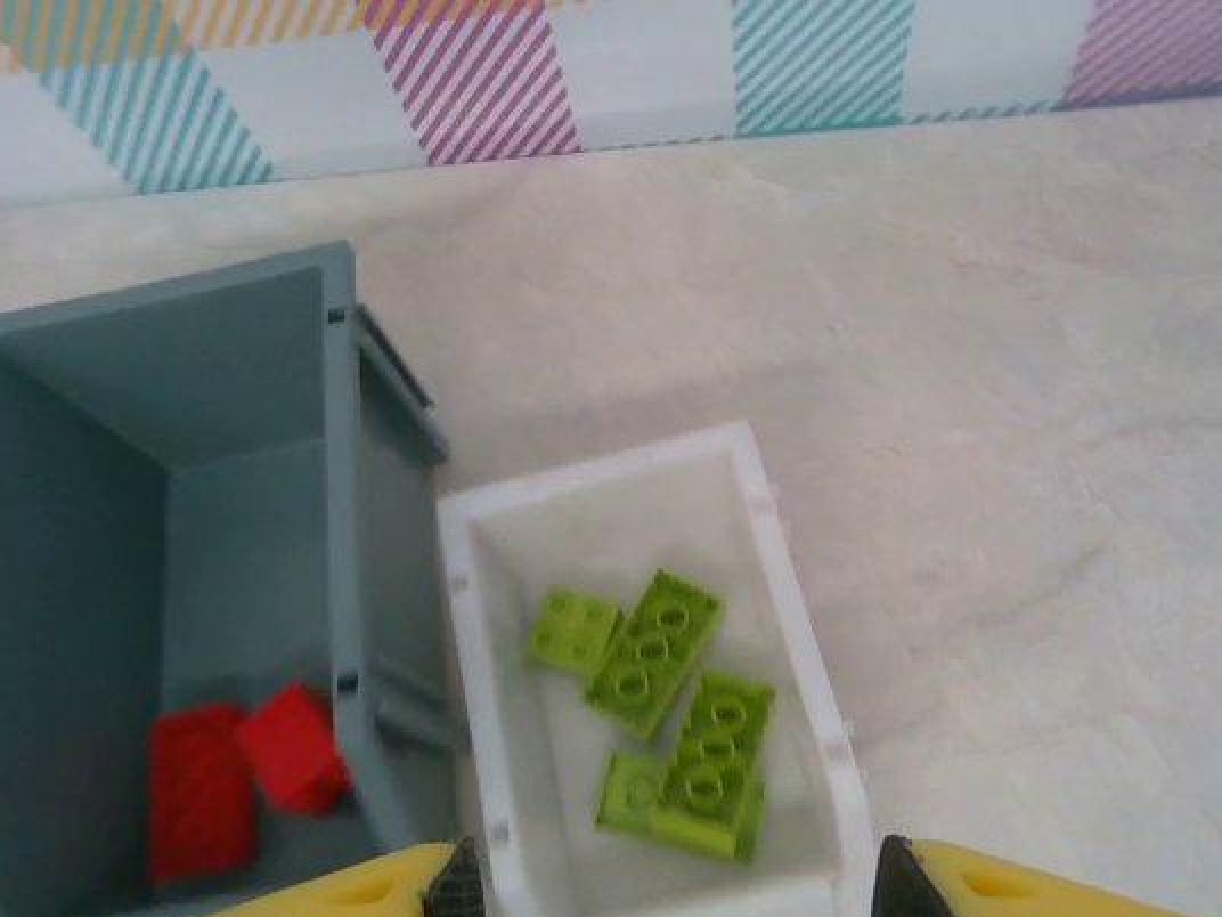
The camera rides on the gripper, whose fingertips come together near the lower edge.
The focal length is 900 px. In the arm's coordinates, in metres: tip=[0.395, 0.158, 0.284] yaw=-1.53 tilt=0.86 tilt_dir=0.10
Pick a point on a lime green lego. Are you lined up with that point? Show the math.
Lime green lego: at (575, 626)
Where the gripper would land if lowered straight down: (727, 913)
Offset right in the image ≈ -0.059 m
Offset up in the image ≈ 0.110 m
Image right, in the arm's axes = (cos(yaw), sin(yaw)) = (cos(-1.53), sin(-1.53)) = (0.041, -0.999)
Image up, in the arm's axes = (-sin(yaw), cos(yaw)) = (0.999, 0.041)
Move = offset right · image right + offset up · image up = -0.059 · (0.041, -0.999) + 0.110 · (0.999, 0.041) = (0.107, 0.063) m
New position = tip + move = (0.395, 0.158) + (0.107, 0.063) = (0.502, 0.221) m
Distance to move = √(0.107² + 0.063²) = 0.124 m
Lined up (within 0.02 m)? 0.124 ≥ 0.02, so no
